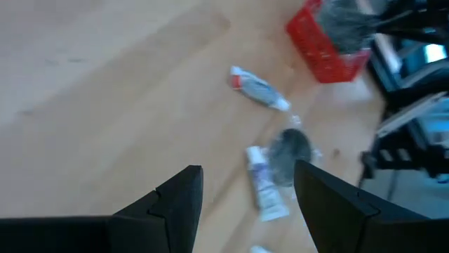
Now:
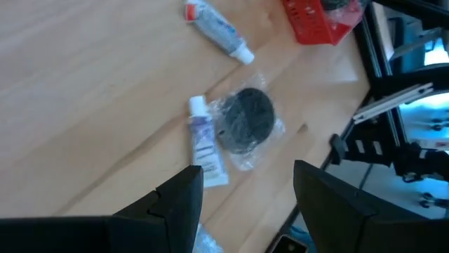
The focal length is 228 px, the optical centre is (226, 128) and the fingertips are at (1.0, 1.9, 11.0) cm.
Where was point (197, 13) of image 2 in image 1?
[243, 82]
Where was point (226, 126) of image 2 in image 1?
[276, 165]
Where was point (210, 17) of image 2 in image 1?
[253, 82]
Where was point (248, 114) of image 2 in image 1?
[290, 151]
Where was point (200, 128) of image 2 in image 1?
[259, 173]
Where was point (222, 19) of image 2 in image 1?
[261, 81]
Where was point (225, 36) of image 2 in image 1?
[266, 94]
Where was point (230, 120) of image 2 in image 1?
[278, 159]
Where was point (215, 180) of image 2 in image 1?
[277, 213]
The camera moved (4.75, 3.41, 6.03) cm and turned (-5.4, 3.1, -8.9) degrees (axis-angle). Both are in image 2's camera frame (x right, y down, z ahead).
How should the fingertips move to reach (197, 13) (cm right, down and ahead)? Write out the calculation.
In image 1: (243, 82)
Lens distortion: small
Corrected for the turn = (243, 82) rotated by (5.4, -3.1, 8.9) degrees = (240, 62)
Disparity in y = 62 - 13 = 49 px
Pixels from centre = 62 - 128 = -66 px
Depth = (focal length · move down - pixels from centre · move ahead) / disparity = (228 · 3.41 - (-66) · 6.03) / 49 = (777.48 - (-397.98)) / 49 = 1175.46 / 49 = 24.0 cm
Right of the camera = (x - centre x) · depth / focal length = (197 - 226) · 24.0 / 228 = -3.1 cm
Down from the camera = (y - centre y) · depth / focal length = (13 - 128) · 24.0 / 228 = -12.1 cm
Offset = (right, down, depth) - fingertips = (-3.1, -12.1, 24.0) - (1.0, 1.9, 11.0) = (-4.1, -14.0, 13.0) cm
Would closing now pinch that exact spot? no
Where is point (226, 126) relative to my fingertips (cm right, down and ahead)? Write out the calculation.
In image 1: (276, 165)
Lens distortion: small
Corrected for the turn = (276, 165) rotated by (5.4, -3.1, 8.9) degrees = (258, 149)
Disparity in x = 258 - 226 = 32 px
Pixels from centre = 258 - 226 = 32 px
Depth = (focal length · move right - pixels from centre · move ahead) / disparity = (228 · 4.75 - 32 · 6.03) / 32 = (1083 - 192.96) / 32 = 890.04 / 32 = 27.8 cm
Right of the camera = (x - centre x) · depth / focal length = (226 - 226) · 27.8 / 228 = 0.0 cm
Down from the camera = (y - centre y) · depth / focal length = (126 - 128) · 27.8 / 228 = -0.2 cm
Offset = (right, down, depth) - fingertips = (0.0, -0.2, 27.8) - (1.0, 1.9, 11.0) = (-1.0, -2.1, 16.8) cm
Would closing now pinch that exact spot? no
